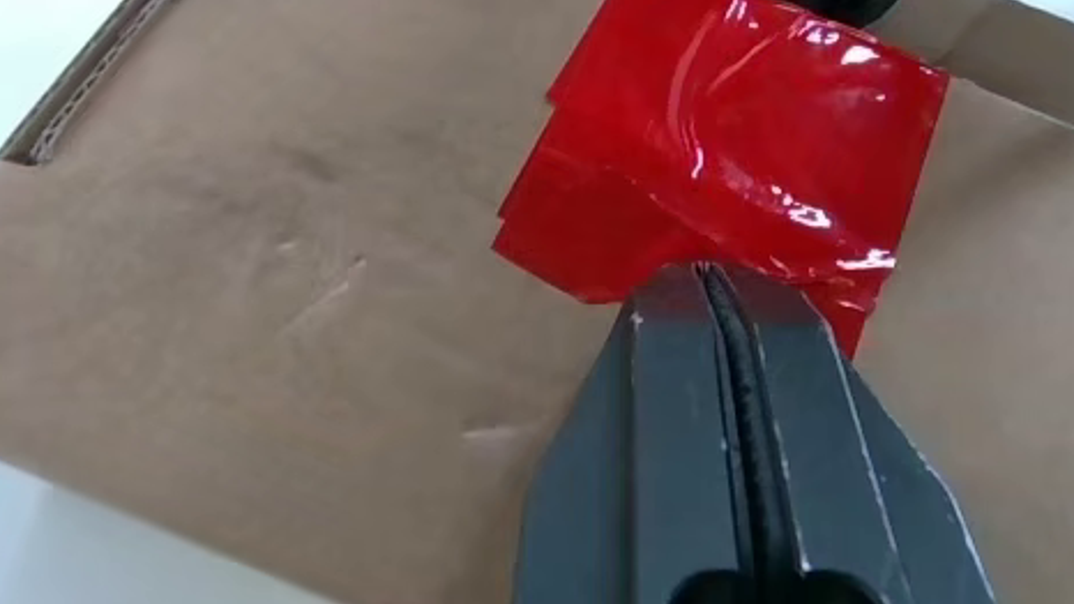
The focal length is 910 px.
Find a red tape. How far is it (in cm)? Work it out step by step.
Location: (727, 151)
Opposite edges: (550, 101), (902, 233)
Size in pixels = sqrt((902 - 550)**2 + (233 - 101)**2) = 376 px
Physical size ~ 4.7 cm
Depth = focal length * physical size / size in pixels = 910 * 4.7 / 376 = 11.4 cm
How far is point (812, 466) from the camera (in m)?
0.064
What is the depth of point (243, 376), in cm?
9.2
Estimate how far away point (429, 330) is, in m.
0.097
